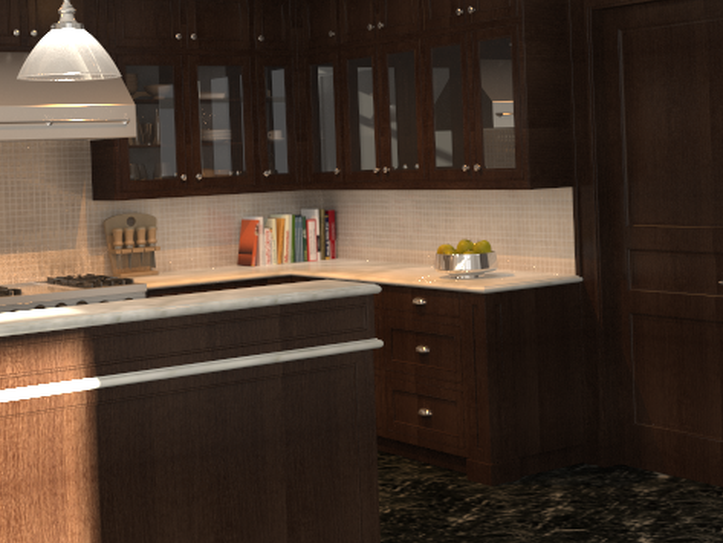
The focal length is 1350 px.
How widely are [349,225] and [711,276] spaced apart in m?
2.74

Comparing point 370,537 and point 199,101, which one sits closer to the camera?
point 370,537

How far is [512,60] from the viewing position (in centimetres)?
635

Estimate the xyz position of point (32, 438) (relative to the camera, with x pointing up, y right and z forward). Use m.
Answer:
(-0.47, -0.94, 3.95)

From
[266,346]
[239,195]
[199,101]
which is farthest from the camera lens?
[239,195]

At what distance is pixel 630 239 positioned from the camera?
250 inches

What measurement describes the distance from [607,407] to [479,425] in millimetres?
657

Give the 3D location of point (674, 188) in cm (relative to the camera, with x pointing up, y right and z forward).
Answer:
(38, 143, 610)

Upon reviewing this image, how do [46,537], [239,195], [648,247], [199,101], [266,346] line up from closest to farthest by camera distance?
1. [46,537]
2. [266,346]
3. [648,247]
4. [199,101]
5. [239,195]

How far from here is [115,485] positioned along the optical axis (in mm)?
4108

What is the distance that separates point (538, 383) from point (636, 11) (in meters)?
1.81

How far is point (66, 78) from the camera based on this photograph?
4.38m

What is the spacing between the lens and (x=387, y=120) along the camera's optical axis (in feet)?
23.7

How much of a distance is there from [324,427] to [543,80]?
2.52m

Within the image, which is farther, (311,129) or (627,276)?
(311,129)

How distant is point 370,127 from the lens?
7372 millimetres

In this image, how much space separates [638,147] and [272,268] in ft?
7.82

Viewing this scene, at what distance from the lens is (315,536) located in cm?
452

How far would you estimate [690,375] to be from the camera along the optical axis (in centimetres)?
614

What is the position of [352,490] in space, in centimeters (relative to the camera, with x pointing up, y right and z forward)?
(-73, -3, 459)

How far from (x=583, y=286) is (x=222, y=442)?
2.71 m

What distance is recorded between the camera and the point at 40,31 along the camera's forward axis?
7009mm

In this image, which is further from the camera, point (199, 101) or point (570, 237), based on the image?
point (199, 101)
